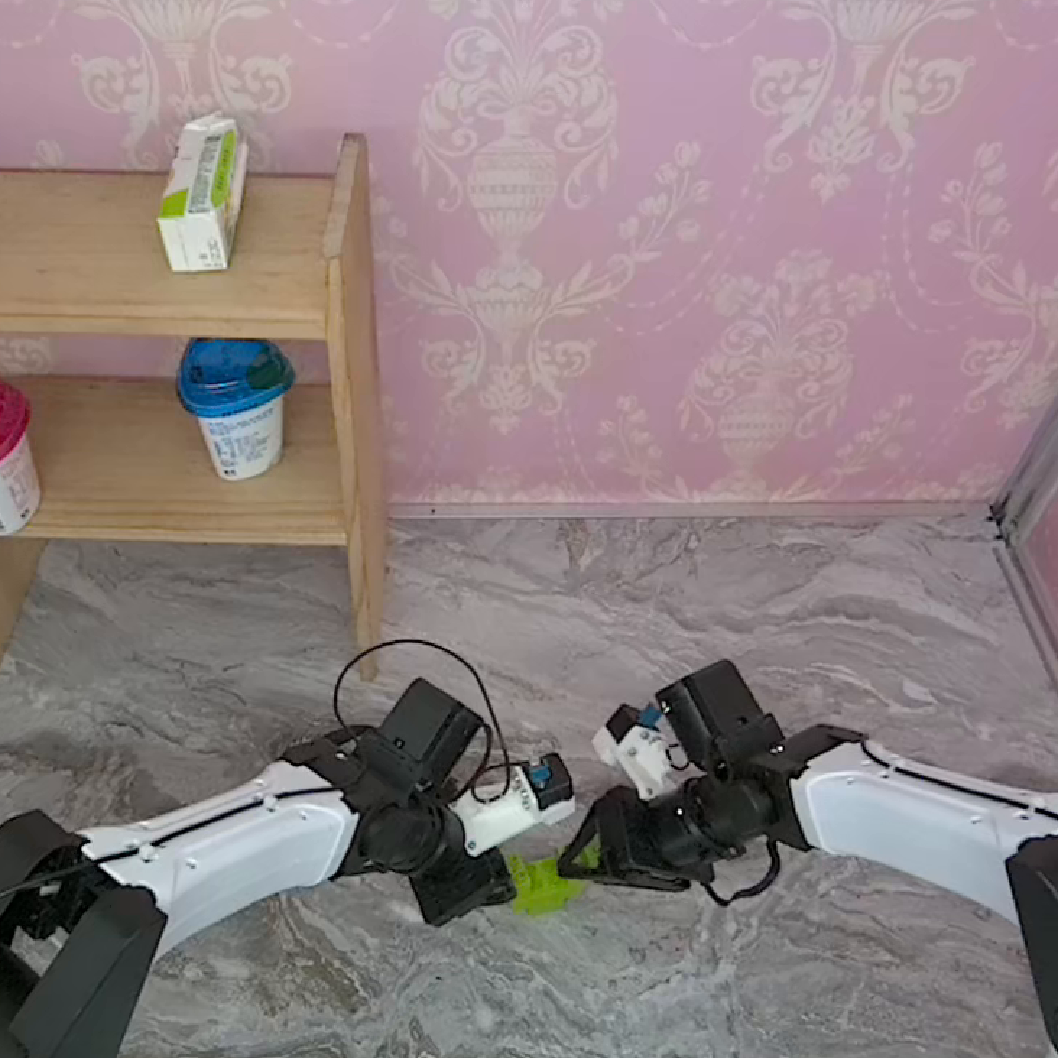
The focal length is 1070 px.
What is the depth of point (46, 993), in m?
0.464
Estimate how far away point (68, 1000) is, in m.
0.462
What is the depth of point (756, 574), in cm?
117.8
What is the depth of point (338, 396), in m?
0.800
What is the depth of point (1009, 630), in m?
1.126
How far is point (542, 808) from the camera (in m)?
0.799
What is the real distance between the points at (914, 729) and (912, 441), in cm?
34.4
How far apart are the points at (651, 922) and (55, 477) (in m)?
0.655
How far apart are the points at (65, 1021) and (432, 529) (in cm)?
82.1
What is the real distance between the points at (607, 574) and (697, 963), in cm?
43.7
